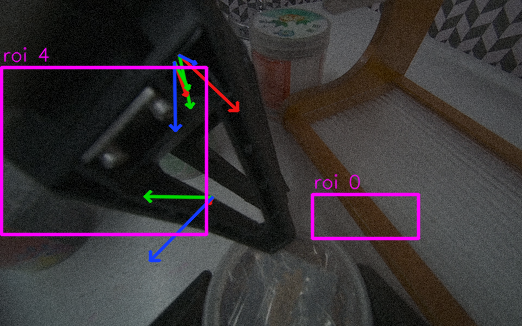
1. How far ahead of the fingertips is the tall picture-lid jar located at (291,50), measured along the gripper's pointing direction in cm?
Around 13.9 centimetres.
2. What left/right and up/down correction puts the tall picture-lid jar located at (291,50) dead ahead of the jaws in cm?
1.3 centimetres right, then 10.4 centimetres up.
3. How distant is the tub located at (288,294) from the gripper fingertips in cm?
Around 0.9 centimetres.
